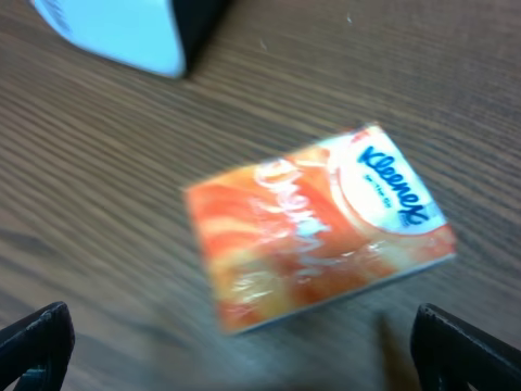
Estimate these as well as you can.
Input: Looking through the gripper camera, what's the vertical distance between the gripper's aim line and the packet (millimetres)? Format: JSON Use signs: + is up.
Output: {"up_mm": 19}
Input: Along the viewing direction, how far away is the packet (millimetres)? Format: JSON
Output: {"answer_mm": 108}
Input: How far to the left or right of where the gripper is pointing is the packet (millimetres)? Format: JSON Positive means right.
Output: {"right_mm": 24}
